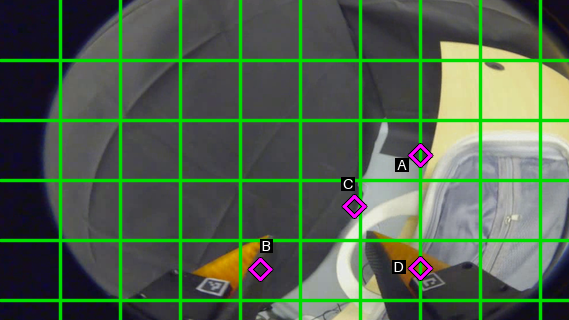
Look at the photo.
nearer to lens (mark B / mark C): mark B
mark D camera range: 6.3 cm
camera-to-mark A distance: 102.8 cm
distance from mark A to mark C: 62.9 cm
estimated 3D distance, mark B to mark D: 9.4 cm
